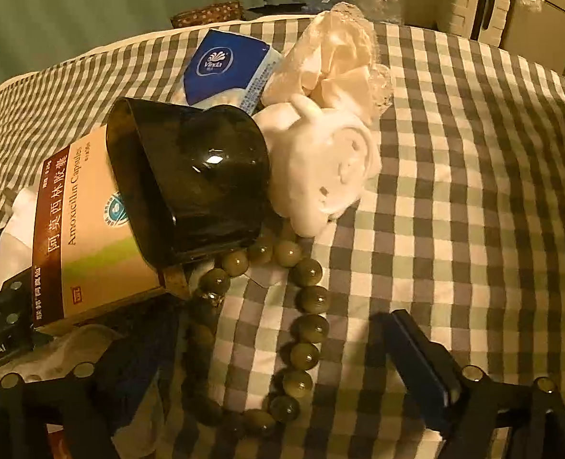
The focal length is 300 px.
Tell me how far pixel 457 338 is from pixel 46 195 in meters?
0.203

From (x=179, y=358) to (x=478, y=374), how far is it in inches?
4.47

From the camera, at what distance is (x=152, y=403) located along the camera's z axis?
95 millimetres

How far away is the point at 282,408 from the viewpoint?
0.316 feet

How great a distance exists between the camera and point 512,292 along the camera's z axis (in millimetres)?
102

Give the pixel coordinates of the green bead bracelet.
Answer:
[294, 339]

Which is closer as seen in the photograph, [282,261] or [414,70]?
[282,261]

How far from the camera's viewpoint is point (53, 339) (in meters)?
0.096

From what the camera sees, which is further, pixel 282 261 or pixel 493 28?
pixel 493 28

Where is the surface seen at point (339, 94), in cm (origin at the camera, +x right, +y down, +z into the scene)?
(2.4, -5.8, 11.6)

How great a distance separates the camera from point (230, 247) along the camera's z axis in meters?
0.110

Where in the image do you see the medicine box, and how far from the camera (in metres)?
[98, 238], 0.102 metres

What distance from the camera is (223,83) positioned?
0.435ft

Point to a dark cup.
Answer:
[198,176]

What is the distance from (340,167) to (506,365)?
0.111 metres

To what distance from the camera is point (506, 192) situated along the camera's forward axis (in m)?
0.122

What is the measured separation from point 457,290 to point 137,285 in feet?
0.419

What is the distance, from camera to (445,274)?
0.370 feet

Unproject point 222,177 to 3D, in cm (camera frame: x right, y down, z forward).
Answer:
(-2.1, -1.8, 10.0)

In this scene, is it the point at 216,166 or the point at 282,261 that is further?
the point at 282,261
